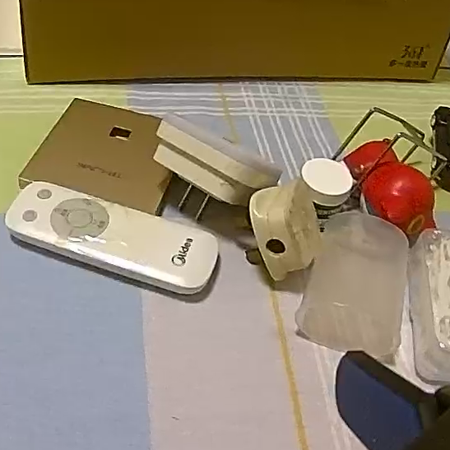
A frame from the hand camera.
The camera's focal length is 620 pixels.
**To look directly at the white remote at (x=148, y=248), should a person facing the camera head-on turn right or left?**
right

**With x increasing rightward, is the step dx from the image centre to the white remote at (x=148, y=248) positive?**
no

